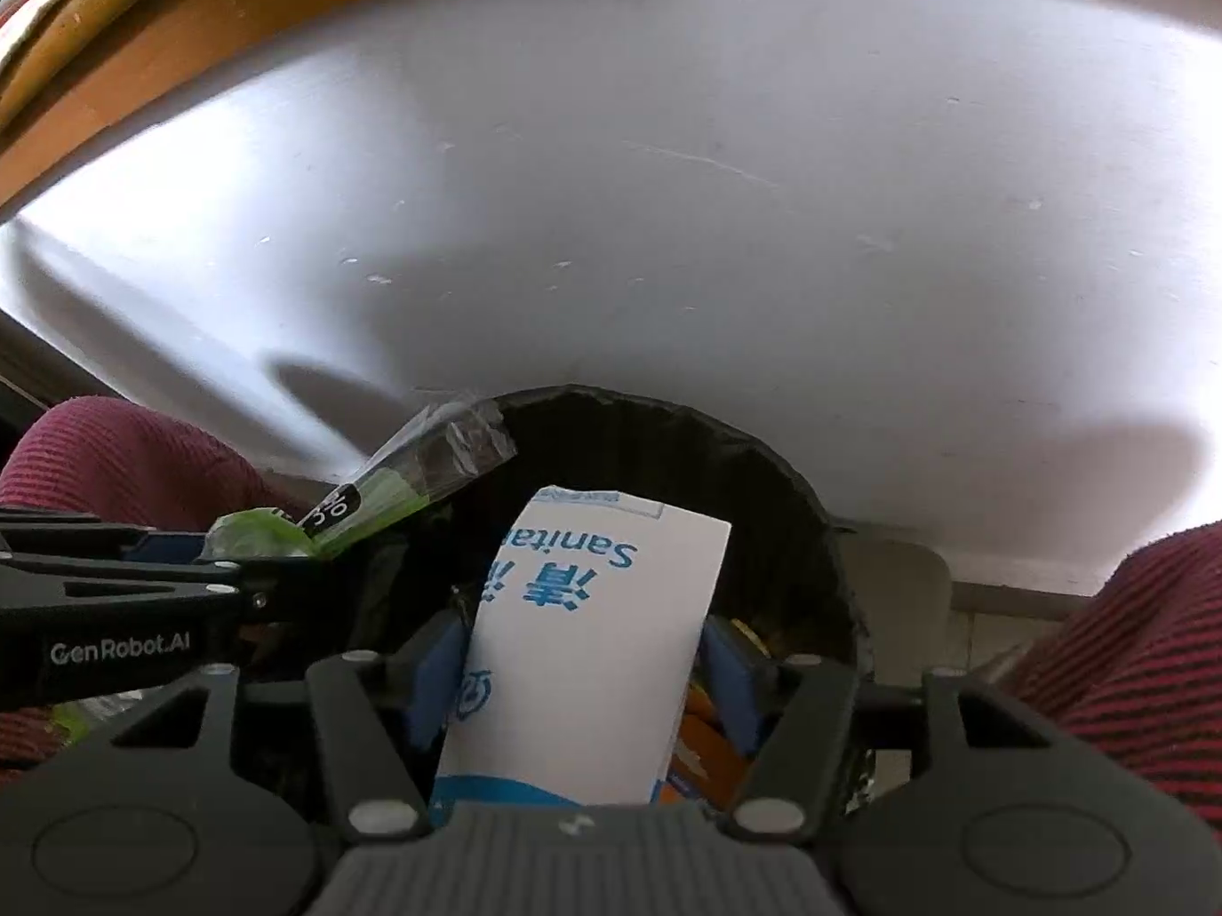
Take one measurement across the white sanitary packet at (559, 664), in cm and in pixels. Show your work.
Real size ≈ 4.7 cm
Edge pixels: (469, 641), (684, 697)
Size in pixels = √((684 − 469)² + (697 − 641)²) = 222 px
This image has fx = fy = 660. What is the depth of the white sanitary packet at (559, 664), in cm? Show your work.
Distance from the camera = focal length × real size ÷ size in pixels = 660 × 4.7 ÷ 222 = 14.0 cm
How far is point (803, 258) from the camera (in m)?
0.245
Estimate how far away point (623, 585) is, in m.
0.145
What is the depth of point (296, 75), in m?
0.213
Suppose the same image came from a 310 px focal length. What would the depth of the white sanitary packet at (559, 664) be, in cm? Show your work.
Distance from the camera = focal length × real size ÷ size in pixels = 310 × 4.7 ÷ 222 = 6.6 cm
